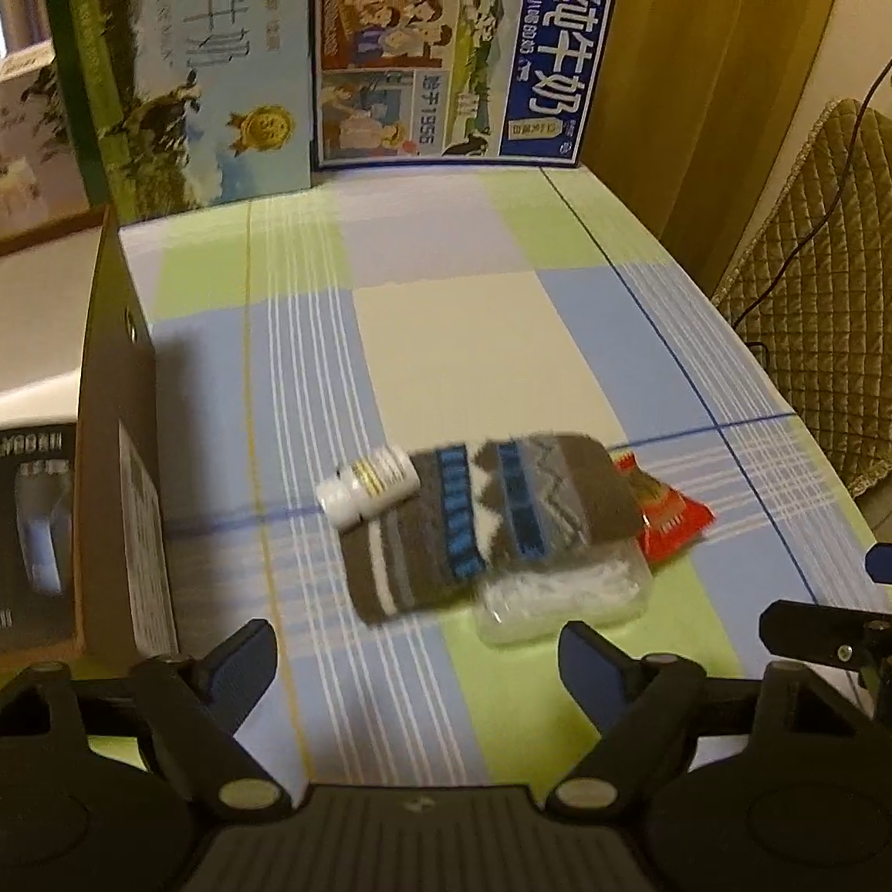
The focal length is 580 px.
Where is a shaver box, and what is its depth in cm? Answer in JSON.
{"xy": [19, 475], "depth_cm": 22.4}
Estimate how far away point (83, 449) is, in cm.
17.0
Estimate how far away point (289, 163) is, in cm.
43.5
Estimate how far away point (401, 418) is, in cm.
33.1
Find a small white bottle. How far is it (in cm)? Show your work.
Position in the image: (380, 478)
Opposite edges: (323, 511), (412, 463)
Span in the image = sqrt((412 - 323)**2 + (511 - 463)**2) = 101 px
Real span ~ 4.7 cm
Distance = focal length * real span / span in the image = 580 * 4.7 / 101 = 27.0 cm
